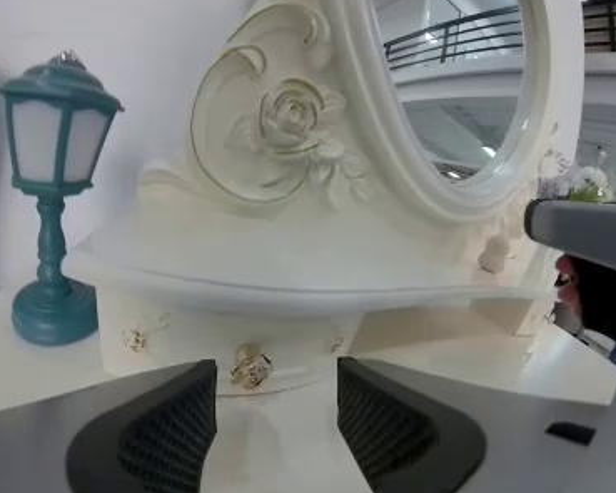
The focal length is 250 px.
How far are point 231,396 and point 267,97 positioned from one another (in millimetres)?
227

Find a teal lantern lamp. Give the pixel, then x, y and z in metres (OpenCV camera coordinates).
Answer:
[57,198], at (-0.155, -0.029, 0.111)

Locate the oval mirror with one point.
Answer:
(453, 24)

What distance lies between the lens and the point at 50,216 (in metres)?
0.116

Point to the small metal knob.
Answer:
(249,370)

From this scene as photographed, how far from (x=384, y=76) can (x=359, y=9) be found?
2.74 inches

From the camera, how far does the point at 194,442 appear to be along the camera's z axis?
8.2 cm

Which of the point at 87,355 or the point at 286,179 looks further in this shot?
the point at 286,179

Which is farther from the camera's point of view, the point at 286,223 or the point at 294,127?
the point at 286,223

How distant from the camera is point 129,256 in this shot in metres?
0.101

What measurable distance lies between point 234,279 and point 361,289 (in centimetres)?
7.1

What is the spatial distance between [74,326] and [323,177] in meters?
0.250

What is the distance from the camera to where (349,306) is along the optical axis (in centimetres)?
13.6

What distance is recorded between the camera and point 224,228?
0.192 m

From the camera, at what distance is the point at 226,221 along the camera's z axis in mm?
209

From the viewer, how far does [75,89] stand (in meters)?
0.086

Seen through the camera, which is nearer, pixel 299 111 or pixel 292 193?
pixel 299 111

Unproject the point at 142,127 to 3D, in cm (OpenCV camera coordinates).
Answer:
(-15.9, -11.5, 19.8)

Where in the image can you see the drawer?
(229,345)

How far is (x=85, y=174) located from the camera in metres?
0.120

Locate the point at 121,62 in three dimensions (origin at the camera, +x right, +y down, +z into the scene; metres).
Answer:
(-0.195, -0.196, 0.184)
